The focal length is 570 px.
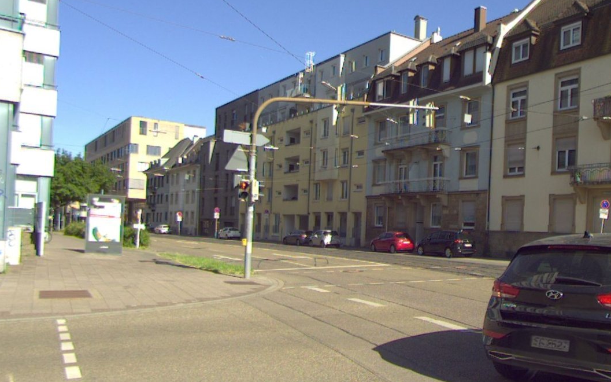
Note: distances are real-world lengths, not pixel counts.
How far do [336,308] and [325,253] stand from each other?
18282mm

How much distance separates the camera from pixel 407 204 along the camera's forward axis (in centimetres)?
4371

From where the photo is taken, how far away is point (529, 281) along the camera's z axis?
15.9ft

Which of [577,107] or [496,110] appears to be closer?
[577,107]

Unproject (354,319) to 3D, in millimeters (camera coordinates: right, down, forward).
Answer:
(780, 1959, 8892)

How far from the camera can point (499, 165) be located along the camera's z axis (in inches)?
1400

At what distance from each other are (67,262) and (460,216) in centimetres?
2736

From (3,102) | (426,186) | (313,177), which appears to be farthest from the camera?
(313,177)

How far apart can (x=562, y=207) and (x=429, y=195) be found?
11566 mm

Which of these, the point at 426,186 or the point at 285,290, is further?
the point at 426,186

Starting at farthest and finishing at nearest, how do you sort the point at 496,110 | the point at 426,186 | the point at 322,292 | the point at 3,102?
the point at 426,186, the point at 496,110, the point at 3,102, the point at 322,292

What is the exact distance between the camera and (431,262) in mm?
22849

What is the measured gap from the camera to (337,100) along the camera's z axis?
62.5 ft

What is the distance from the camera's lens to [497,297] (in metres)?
5.14

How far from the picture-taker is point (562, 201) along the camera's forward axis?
31262 millimetres

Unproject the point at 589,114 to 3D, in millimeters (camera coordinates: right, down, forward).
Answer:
(15619, -4050, 30034)

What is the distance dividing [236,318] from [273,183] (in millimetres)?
55987

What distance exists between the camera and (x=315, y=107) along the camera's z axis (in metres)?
55.8

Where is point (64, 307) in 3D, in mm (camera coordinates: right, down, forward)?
(-4075, 1920, 10204)

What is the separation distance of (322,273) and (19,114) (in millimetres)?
28434

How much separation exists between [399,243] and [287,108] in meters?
28.9

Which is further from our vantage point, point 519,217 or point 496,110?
point 496,110

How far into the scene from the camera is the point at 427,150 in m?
41.9
